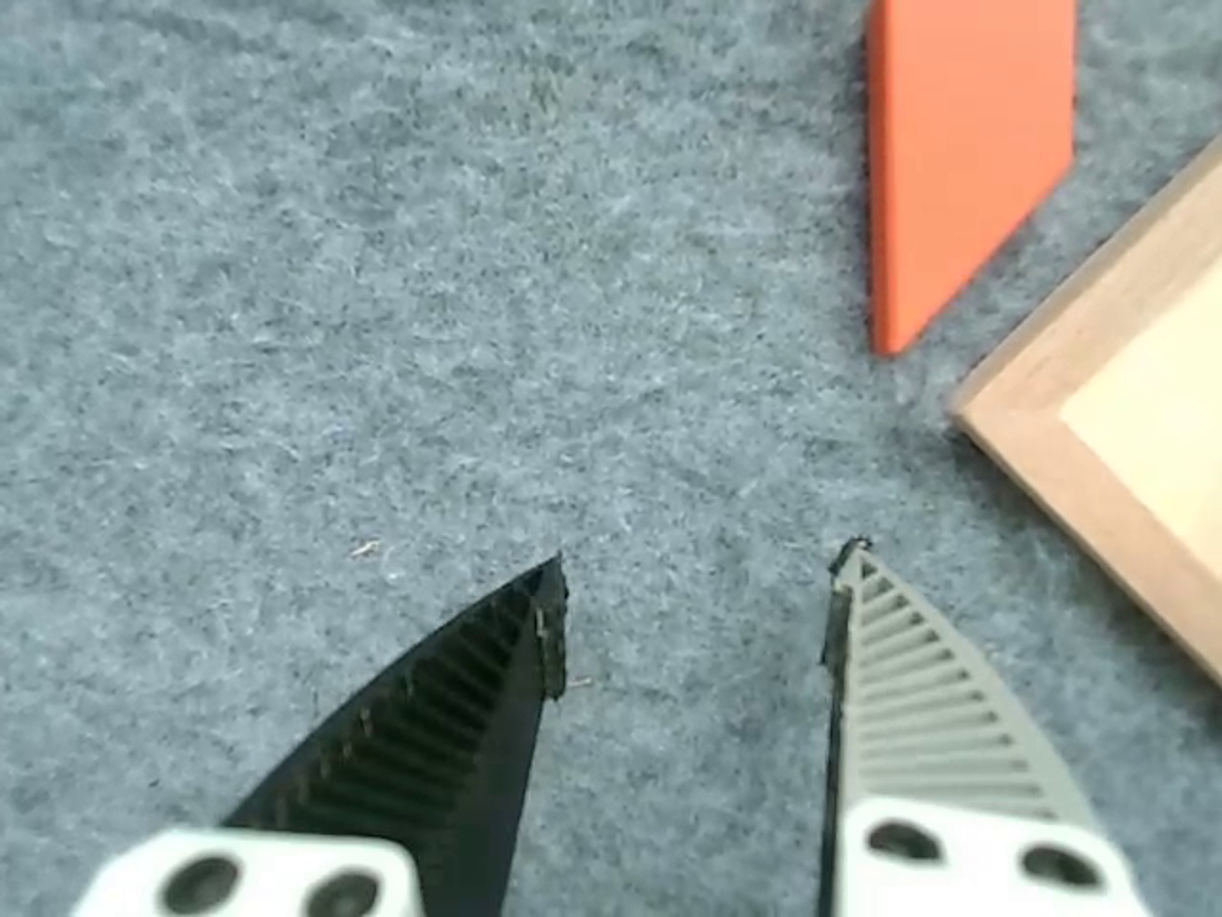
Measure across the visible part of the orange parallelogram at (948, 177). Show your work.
Physical span ≈ 2.5 cm
Edges: (869, 177), (1062, 177)
Apparent span = 1062 - 869 = 193 px
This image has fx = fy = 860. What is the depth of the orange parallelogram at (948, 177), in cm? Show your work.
Depth = focal length * physical span / apparent span = 860 * 2.5 / 193 = 11.1 cm
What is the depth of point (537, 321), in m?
0.133
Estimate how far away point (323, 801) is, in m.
0.081
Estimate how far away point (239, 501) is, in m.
0.140
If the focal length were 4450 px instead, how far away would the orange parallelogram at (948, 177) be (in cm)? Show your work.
Depth = focal length * physical span / apparent span = 4450 * 2.5 / 193 = 57.6 cm
